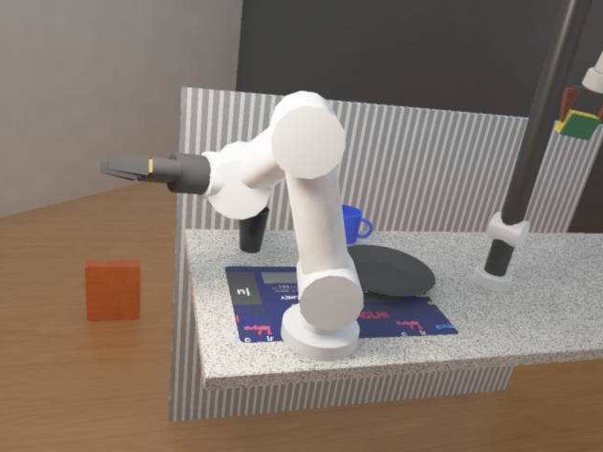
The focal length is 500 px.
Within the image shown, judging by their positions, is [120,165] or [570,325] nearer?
[120,165]

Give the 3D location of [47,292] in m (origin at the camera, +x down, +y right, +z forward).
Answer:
(0.317, -1.211, 2.394)

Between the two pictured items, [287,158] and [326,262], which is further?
[326,262]

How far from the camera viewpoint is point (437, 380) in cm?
206.1

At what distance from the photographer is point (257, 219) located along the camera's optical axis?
1.166 meters

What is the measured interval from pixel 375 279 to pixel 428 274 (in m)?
0.130

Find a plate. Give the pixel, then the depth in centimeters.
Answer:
[390,270], 121.6 centimeters

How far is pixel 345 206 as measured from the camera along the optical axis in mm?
1364

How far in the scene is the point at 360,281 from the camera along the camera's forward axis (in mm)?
1149

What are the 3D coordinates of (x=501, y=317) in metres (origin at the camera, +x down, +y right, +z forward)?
(0.199, 0.434, 1.094)

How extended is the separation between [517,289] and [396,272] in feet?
0.988

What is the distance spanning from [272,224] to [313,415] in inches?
32.06

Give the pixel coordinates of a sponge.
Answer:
(578, 125)

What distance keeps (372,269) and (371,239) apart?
186 millimetres

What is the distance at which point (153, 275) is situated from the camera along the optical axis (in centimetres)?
266.1

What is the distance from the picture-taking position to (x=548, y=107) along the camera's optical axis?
1.017 metres

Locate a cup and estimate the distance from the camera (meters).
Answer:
(252, 232), 1.180 meters

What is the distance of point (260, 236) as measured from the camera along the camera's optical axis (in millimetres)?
1198

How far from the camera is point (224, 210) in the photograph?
87.3 cm

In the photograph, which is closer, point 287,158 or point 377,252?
point 287,158
